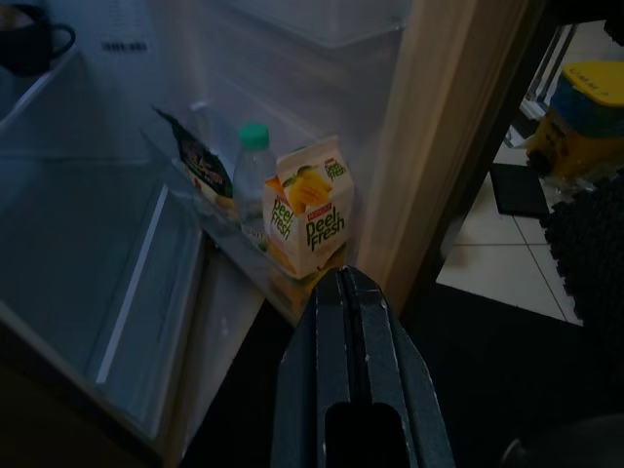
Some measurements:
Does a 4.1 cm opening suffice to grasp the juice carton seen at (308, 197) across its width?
no
